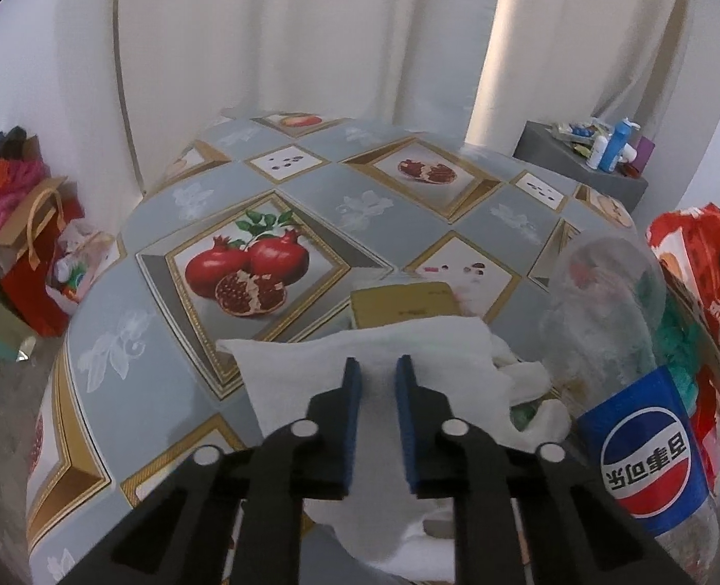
<question>What depth would a depth sensor at the camera report for the point at (234, 362)? Roughly is fine. Reply in plain English.</question>
<answer>The camera is separated from the point at (234, 362) by 15 cm.</answer>
<question>So how far away from us is the point at (484, 358) in this picture? Roughly is fine. Reply in plain English.</question>
<answer>The depth of the point at (484, 358) is 13 cm.</answer>
<question>So how far is the point at (170, 137) from the point at (492, 394)? Roughly is fine. Reply in plain English.</question>
<answer>Taking depth into account, the point at (170, 137) and the point at (492, 394) are 108 cm apart.</answer>
